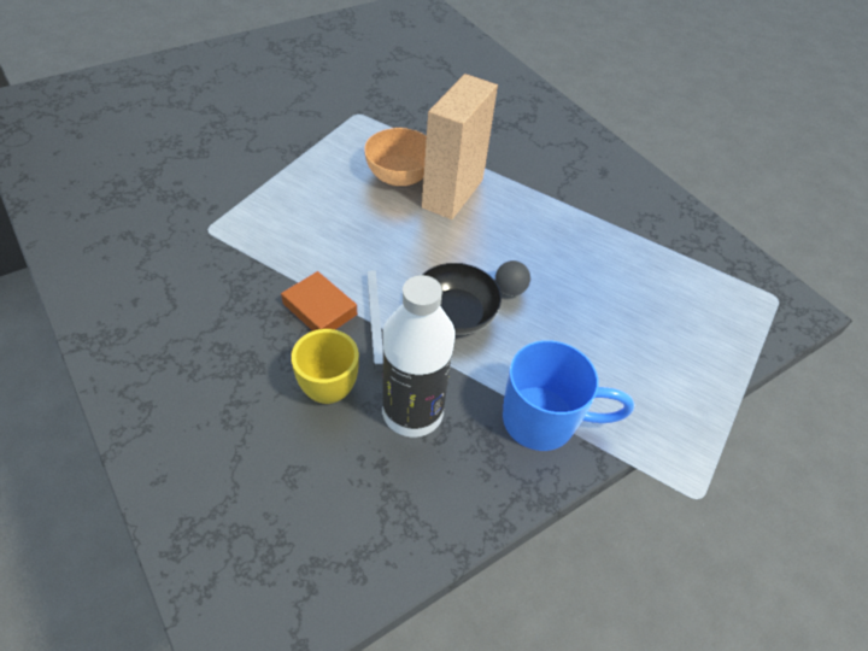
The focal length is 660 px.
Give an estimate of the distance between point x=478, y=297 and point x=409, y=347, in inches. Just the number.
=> 8.9
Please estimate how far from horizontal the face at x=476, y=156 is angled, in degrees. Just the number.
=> 90
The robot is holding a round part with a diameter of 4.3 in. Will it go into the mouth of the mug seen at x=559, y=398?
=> no
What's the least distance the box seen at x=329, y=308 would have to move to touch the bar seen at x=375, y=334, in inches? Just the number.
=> 0.5
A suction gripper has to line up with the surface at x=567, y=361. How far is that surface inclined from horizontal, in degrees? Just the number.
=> 88
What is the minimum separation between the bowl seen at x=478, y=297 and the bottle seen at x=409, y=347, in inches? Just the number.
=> 2.3
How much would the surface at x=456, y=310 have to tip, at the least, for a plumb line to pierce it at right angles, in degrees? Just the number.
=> 0
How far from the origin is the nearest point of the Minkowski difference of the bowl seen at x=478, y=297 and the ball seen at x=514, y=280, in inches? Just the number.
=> 0.2
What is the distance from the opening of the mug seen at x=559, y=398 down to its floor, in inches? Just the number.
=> 2.8
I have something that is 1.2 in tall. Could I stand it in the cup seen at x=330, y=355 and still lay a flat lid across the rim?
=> yes
